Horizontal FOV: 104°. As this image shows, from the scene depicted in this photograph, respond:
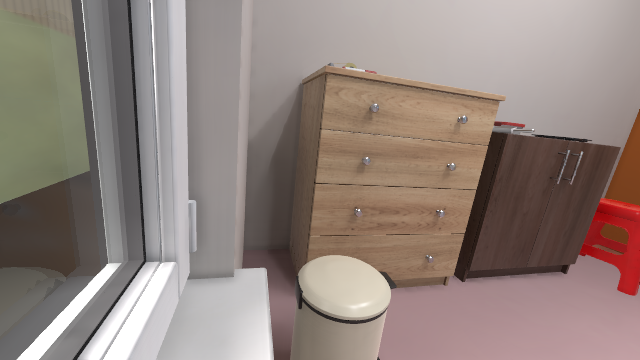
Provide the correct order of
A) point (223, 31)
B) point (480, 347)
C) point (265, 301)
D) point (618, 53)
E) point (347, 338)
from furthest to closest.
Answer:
point (618, 53) → point (480, 347) → point (347, 338) → point (265, 301) → point (223, 31)

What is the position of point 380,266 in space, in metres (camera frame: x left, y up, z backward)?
(-0.276, -0.395, -1.157)

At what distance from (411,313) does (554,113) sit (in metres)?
1.721

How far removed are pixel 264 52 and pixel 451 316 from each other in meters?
1.471

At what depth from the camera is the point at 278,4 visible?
1172 millimetres

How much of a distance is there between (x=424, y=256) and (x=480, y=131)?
2.024 ft

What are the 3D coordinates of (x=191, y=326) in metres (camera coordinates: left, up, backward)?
(0.177, -0.201, -0.349)

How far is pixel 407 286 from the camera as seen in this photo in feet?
4.177

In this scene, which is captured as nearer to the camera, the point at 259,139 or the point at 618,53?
the point at 259,139

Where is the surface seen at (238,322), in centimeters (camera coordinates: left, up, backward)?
(11.7, -20.4, -36.4)

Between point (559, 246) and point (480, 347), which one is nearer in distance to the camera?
point (480, 347)

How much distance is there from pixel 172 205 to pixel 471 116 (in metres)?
1.157

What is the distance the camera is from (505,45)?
151.5 cm

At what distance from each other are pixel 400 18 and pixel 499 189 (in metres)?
1.003

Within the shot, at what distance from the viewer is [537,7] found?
1.502 m

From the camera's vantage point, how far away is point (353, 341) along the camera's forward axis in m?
0.583

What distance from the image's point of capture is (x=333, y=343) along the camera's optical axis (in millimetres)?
585

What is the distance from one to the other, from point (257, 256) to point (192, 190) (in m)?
1.081

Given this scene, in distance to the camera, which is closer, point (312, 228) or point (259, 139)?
point (312, 228)

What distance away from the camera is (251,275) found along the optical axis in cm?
47.0

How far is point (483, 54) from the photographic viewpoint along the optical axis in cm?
149.5

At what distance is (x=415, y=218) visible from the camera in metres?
1.136

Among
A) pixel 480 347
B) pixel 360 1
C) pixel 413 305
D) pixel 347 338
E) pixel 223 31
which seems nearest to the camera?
pixel 223 31
